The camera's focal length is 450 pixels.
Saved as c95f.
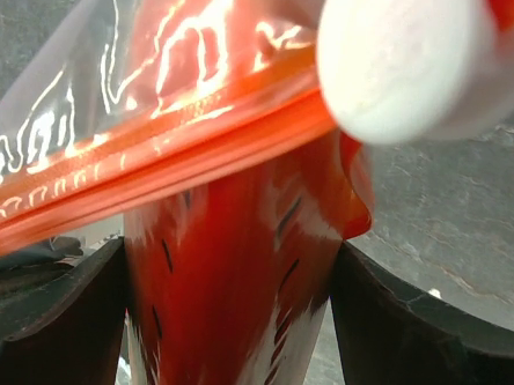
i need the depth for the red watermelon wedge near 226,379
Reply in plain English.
The camera sees the red watermelon wedge near 226,379 at a depth of 10 centimetres.
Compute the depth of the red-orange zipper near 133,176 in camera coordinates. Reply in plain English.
From the viewpoint of this photo, the red-orange zipper near 133,176 is 8 centimetres away.
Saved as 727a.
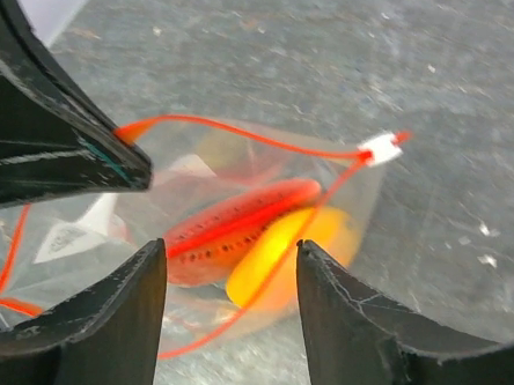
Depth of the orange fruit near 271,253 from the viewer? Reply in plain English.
The estimated depth of the orange fruit near 271,253 from the camera is 34 centimetres.
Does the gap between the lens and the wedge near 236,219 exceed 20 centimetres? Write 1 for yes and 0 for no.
1
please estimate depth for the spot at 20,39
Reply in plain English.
The distance from the camera to the spot at 20,39 is 16 centimetres.
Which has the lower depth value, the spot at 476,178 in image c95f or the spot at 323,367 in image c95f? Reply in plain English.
Out of the spot at 476,178 in image c95f and the spot at 323,367 in image c95f, closest to the camera is the spot at 476,178 in image c95f.
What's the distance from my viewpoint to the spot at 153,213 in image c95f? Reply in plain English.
The camera depth at the spot at 153,213 in image c95f is 9 centimetres.
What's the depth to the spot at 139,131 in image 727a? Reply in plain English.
From the lens, the spot at 139,131 in image 727a is about 21 centimetres away.
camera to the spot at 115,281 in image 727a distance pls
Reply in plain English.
From the lens, the spot at 115,281 in image 727a is about 10 centimetres away.
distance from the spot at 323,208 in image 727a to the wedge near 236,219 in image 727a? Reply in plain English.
Going straight from the spot at 323,208 in image 727a to the wedge near 236,219 in image 727a covers 7 centimetres.
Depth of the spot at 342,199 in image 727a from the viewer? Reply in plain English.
The camera sees the spot at 342,199 in image 727a at a depth of 41 centimetres.
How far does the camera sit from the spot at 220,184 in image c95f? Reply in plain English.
The spot at 220,184 in image c95f has a depth from the camera of 8 centimetres.
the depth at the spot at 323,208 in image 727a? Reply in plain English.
The spot at 323,208 in image 727a is at a depth of 36 centimetres.
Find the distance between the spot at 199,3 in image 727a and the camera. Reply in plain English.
The camera sees the spot at 199,3 in image 727a at a depth of 56 centimetres.
